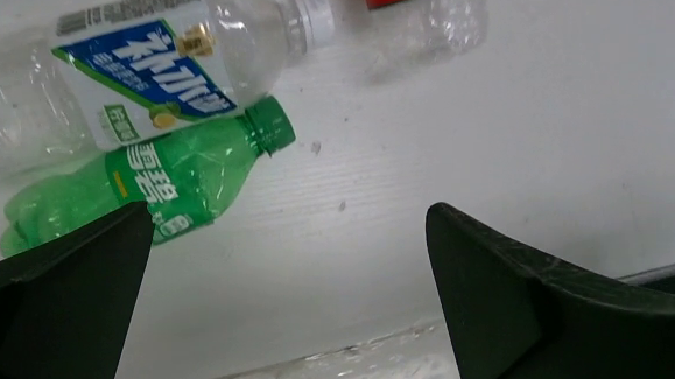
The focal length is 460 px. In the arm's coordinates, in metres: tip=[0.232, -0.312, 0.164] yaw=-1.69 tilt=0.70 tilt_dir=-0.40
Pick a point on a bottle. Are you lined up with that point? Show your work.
Bottle: pixel (132, 70)
Going straight down, the gripper lands at: (251, 150)
Offset right in the picture ≈ -0.055 m
Offset up in the picture ≈ 0.044 m
Picture right, in the arm's axes = (cos(yaw), sin(yaw)) = (cos(-1.69), sin(-1.69)) = (-0.119, -0.993)
Picture up, in the arm's axes = (-sin(yaw), cos(yaw)) = (0.993, -0.119)
Move = offset right · picture right + offset up · picture up = -0.055 · (-0.119, -0.993) + 0.044 · (0.993, -0.119) = (0.050, 0.049) m
New position = tip + move = (0.232, -0.312) + (0.050, 0.049) = (0.282, -0.263) m
Distance to move = √(0.050² + 0.049²) = 0.070 m
Lined up (within 0.02 m)? 0.070 ≥ 0.02, so no
